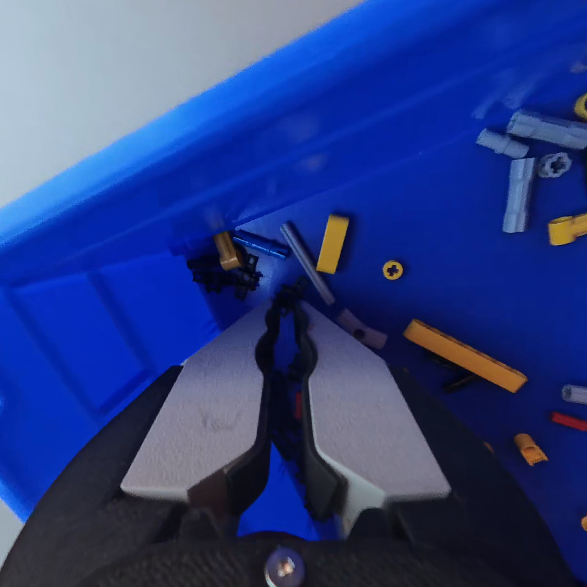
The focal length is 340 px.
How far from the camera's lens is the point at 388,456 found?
0.067 meters

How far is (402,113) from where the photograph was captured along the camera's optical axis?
0.069 m

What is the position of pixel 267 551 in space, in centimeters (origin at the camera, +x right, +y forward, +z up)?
(-0.4, 4.7, -4.0)

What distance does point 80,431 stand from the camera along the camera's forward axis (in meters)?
0.090

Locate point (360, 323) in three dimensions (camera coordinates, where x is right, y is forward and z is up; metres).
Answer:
(0.029, 0.148, -0.015)

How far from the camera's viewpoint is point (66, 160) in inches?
6.12

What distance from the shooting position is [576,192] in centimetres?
12.6

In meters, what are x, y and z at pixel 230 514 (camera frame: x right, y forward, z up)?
(-0.014, 0.068, -0.049)

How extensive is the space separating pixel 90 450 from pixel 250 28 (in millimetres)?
143

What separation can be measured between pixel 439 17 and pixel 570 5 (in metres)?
0.022

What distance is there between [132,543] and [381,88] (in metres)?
0.079

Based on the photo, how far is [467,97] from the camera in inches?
3.06

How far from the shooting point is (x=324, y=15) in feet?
0.415

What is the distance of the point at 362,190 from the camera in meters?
0.137

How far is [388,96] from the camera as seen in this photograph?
55mm

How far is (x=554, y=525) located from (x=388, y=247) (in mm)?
175

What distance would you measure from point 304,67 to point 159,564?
0.068m

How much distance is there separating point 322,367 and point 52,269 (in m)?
0.075
